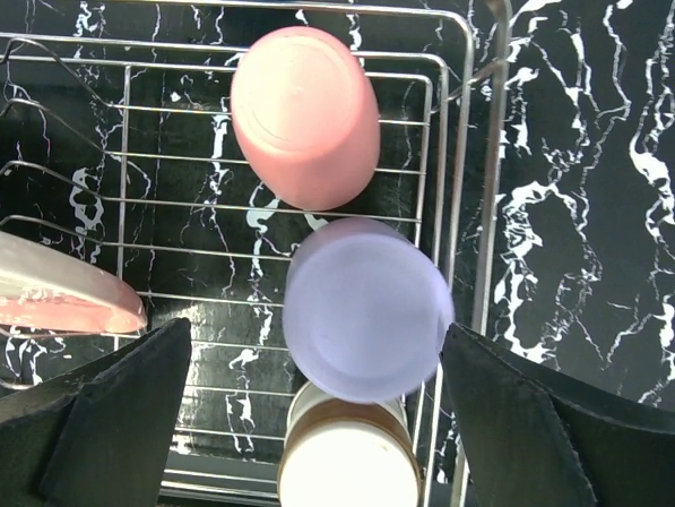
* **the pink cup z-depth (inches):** 7
